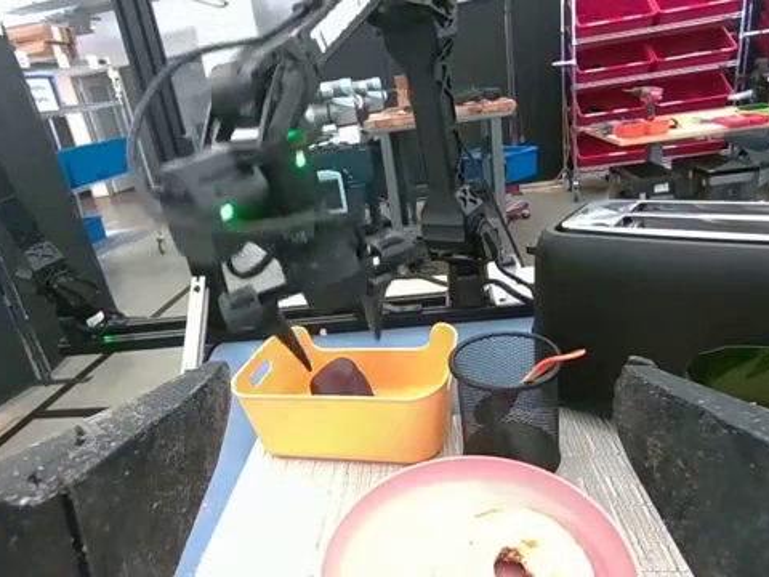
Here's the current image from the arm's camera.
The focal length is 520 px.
- Is the orange-tipped handle at pixel (551, 361) on the gripper's right or left side? Format: JSON
- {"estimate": "right"}
- What is the current distance between the fingertips and the plate at pixel (402, 534) in cm? Format: JSON
- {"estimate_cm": 30.4}
- What forward advance puts the fingertips level with the orange-tipped handle at pixel (551, 361) in cm? Format: JSON
- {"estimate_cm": 25.0}
